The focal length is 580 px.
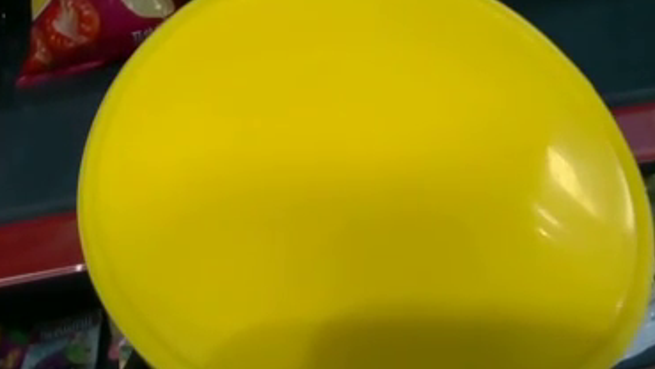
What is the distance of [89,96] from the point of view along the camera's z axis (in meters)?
0.466

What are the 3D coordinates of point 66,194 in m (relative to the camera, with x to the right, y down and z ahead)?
(-0.171, 0.007, 0.369)

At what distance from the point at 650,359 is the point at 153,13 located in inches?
26.91

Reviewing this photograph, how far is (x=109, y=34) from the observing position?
47.8cm

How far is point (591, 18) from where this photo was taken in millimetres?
498

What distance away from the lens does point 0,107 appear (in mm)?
468

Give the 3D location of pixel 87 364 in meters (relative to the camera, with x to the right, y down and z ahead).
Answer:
(-0.318, 0.238, 0.724)

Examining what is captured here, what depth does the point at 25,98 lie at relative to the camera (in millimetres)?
477

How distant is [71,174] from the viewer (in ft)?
1.265

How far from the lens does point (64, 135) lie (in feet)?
1.397

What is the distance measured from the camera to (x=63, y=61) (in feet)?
1.590

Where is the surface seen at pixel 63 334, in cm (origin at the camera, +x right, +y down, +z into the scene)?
(-37.3, 21.1, 77.0)

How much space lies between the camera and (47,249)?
1.166ft
